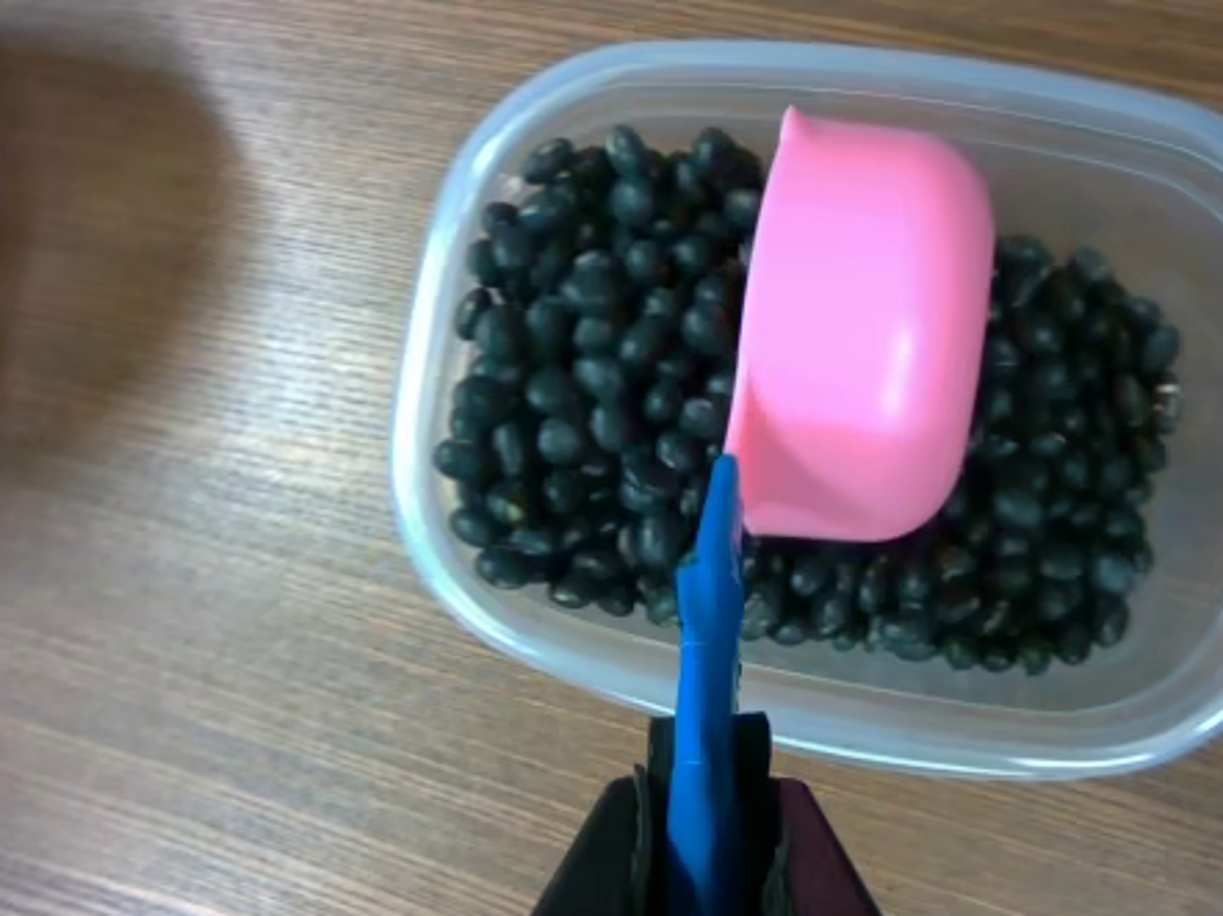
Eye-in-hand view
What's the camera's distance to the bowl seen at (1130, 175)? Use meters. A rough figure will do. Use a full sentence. The camera is separated from the bowl seen at (1130, 175) by 0.16 m.
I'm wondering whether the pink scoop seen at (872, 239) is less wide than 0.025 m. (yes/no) no
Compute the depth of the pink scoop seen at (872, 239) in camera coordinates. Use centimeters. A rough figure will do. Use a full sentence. The distance from the camera to the pink scoop seen at (872, 239) is 13 cm.
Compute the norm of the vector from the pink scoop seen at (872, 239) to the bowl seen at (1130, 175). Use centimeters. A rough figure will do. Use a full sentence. The straight-line distance between the pink scoop seen at (872, 239) and the bowl seen at (1130, 175) is 6 cm.
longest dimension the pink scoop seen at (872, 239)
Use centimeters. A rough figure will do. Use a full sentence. Physically, the pink scoop seen at (872, 239) is about 7 cm in length.
